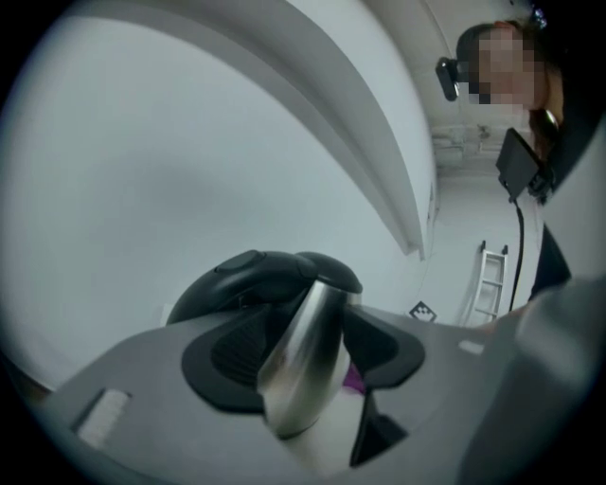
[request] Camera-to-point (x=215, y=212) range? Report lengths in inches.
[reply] ~9.9 in.
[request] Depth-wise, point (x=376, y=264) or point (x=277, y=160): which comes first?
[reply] Point (x=277, y=160).
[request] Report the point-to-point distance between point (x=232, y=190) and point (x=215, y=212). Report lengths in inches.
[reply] ~2.2 in.
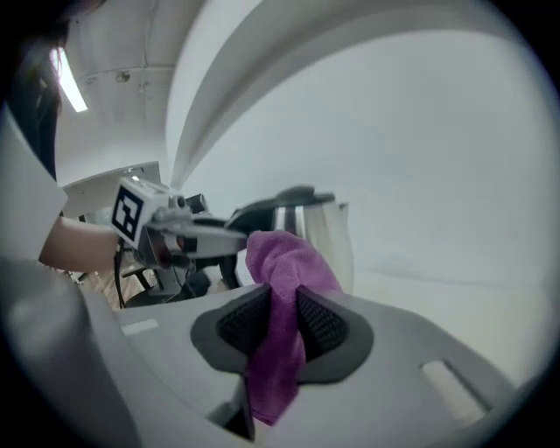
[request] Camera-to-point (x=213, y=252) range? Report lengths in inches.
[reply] ~5.4 in.
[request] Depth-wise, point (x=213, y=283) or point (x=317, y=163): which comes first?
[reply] Point (x=317, y=163).
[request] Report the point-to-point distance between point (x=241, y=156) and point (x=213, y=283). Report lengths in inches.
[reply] ~33.3 in.
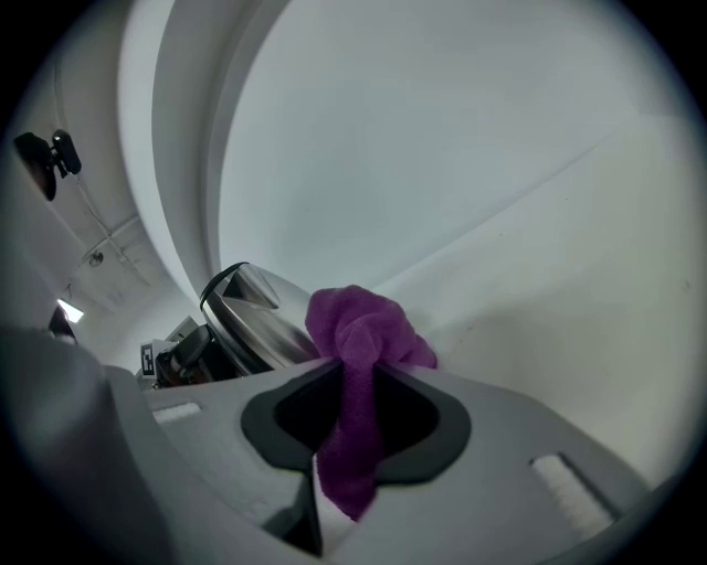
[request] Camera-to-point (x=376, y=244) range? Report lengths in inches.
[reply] ~13.2 in.
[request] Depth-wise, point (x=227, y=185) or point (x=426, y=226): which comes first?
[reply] Point (x=426, y=226).
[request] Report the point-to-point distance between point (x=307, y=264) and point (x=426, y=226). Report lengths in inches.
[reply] ~12.4 in.
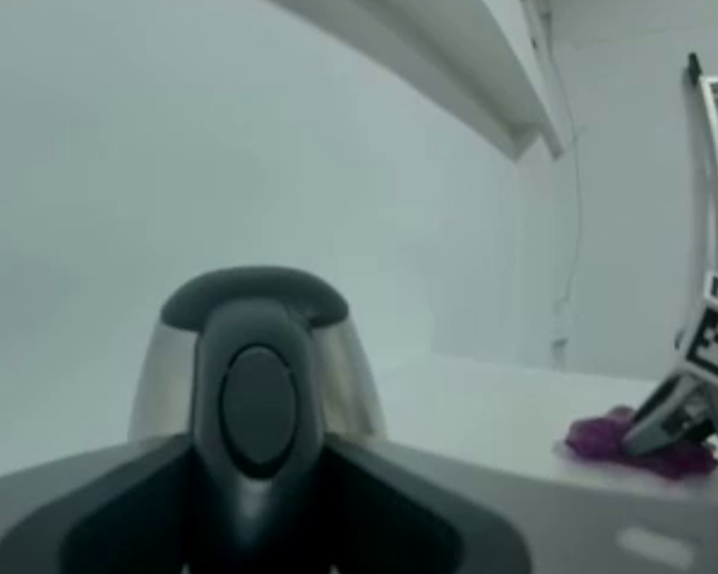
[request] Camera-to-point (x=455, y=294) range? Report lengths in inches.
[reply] ~31.0 in.
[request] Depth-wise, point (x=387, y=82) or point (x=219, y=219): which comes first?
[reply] Point (x=219, y=219).
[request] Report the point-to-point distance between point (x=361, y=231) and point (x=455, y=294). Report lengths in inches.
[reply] ~14.8 in.
